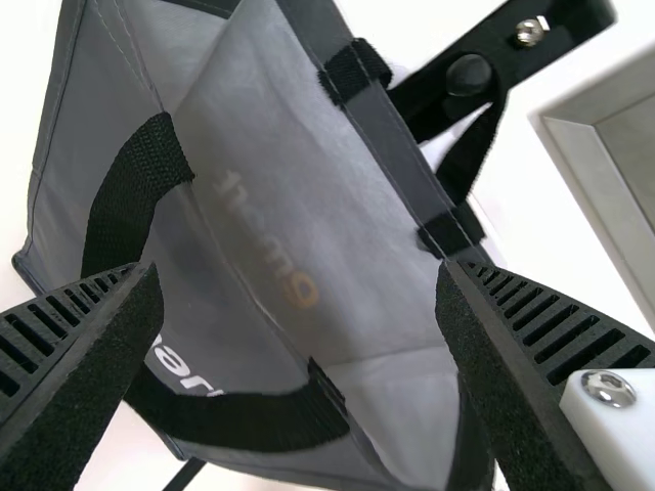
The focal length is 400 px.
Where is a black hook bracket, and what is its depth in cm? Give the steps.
Location: (470, 82)
Endpoints: (481, 21), (519, 82)
Size in the image = sqrt((519 - 481)^2 + (82 - 21)^2) = 72 px
Actual size ≈ 3.7 cm
Depth = focal length * actual size / size in the image = 400 * 3.7 / 72 = 20.6 cm
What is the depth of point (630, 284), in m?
0.387
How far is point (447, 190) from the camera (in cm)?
24.3
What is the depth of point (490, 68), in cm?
21.2
